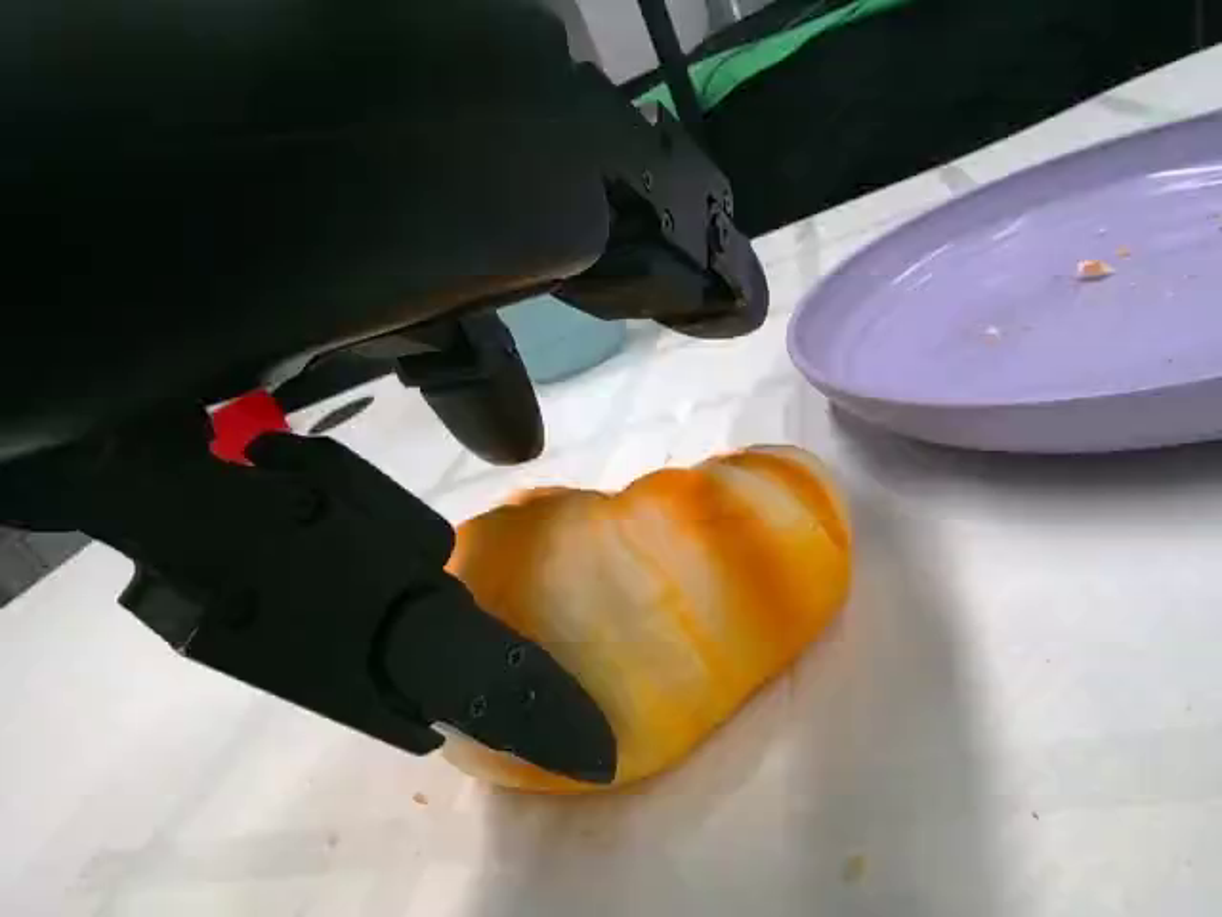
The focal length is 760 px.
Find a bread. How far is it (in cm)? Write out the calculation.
Pixel: (659, 602)
Edges: (619, 489), (672, 767)
Span in the image = sqrt((672 - 619)^2 + (767 - 489)^2) = 283 px
True span: about 5.4 cm
Distance = focal length * true span / span in the image = 760 * 5.4 / 283 = 14.5 cm
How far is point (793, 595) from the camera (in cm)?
14.7
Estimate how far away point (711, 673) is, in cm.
13.9
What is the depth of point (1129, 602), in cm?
13.4
